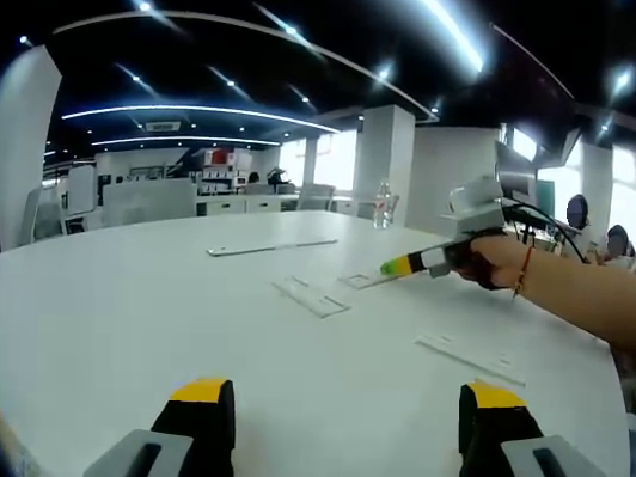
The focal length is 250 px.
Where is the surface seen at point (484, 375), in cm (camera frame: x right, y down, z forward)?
(13.2, 10.7, 14.6)

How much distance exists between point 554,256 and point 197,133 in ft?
22.632

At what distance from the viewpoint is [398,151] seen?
419.1 centimetres

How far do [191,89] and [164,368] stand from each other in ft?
15.924

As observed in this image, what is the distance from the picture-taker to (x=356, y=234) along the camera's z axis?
0.702 meters

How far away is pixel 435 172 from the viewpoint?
4.598 meters

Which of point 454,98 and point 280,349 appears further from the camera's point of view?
point 454,98

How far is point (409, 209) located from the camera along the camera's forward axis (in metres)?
5.071

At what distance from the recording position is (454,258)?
0.290 metres

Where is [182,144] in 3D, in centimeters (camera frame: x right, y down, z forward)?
(-366.2, -260.2, 576.1)

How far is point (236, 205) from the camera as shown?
2.362 metres

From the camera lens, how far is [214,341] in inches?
7.42

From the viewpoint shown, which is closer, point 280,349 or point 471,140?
point 280,349

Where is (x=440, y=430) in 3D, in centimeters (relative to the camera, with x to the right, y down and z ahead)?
(7.0, 11.2, 10.3)

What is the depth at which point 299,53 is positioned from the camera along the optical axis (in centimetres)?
274.5

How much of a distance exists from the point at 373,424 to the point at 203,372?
12.1 centimetres

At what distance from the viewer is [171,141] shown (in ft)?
18.119

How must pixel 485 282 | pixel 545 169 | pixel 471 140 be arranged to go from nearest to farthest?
1. pixel 485 282
2. pixel 545 169
3. pixel 471 140

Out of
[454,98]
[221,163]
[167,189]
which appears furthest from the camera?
[221,163]

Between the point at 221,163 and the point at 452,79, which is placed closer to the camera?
the point at 452,79

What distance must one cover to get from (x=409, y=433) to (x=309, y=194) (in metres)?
2.810

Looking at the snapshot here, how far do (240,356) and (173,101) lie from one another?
523.1 cm

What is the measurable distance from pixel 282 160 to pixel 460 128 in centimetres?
448.5
